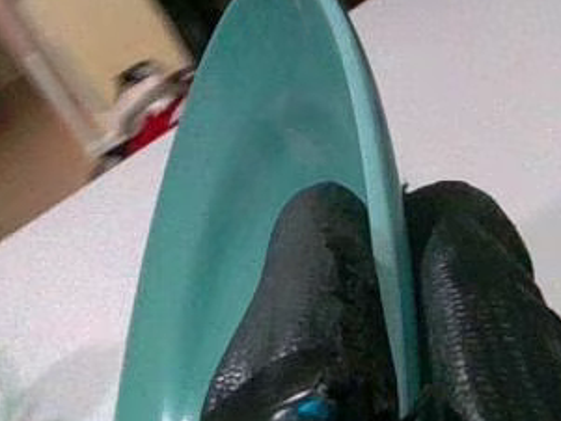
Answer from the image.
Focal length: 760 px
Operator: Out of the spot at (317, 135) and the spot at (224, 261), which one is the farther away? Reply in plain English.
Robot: Measured from the camera, the farther of the spot at (317, 135) and the spot at (224, 261) is the spot at (224, 261).
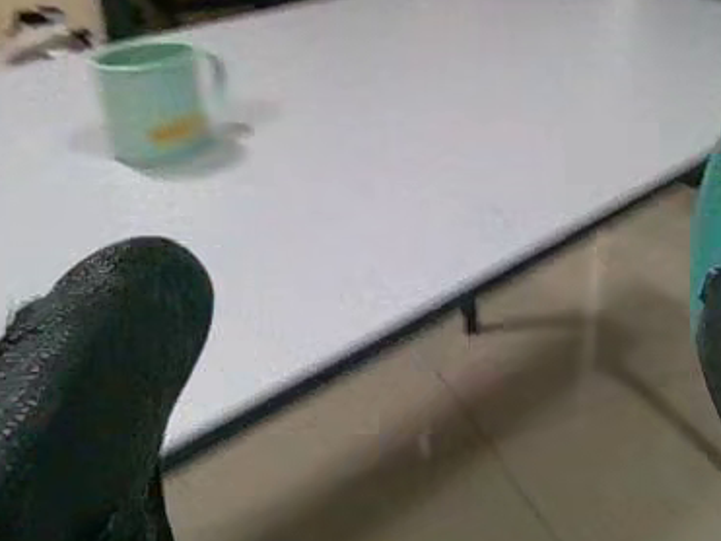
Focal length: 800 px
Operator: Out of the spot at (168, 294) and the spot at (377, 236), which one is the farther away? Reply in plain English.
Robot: Measured from the camera, the farther of the spot at (168, 294) and the spot at (377, 236) is the spot at (377, 236).
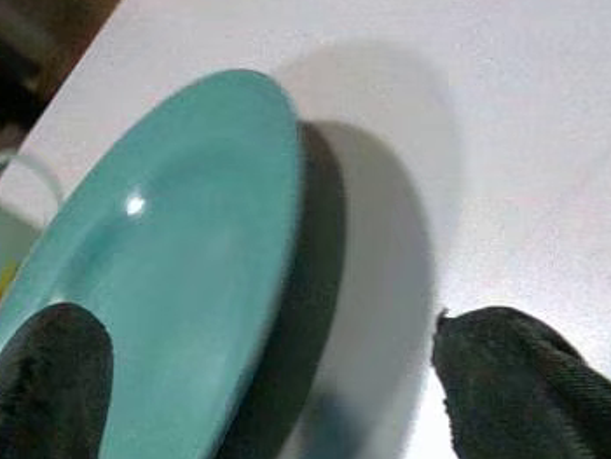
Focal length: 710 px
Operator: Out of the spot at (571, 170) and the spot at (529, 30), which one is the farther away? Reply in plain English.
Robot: Measured from the camera, the farther of the spot at (571, 170) and the spot at (529, 30) is the spot at (529, 30).
